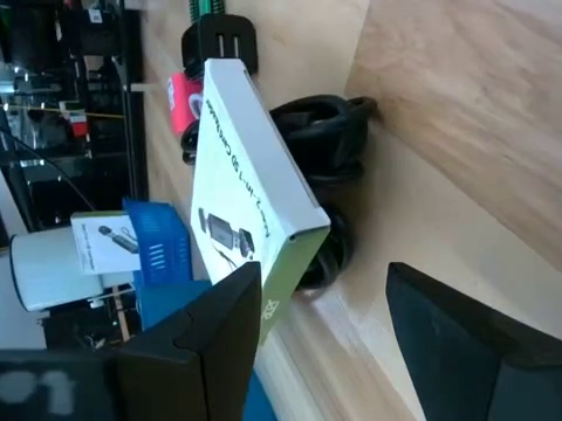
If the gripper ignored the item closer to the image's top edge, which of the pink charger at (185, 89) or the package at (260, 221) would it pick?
the package
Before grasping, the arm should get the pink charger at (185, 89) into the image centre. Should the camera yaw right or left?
left
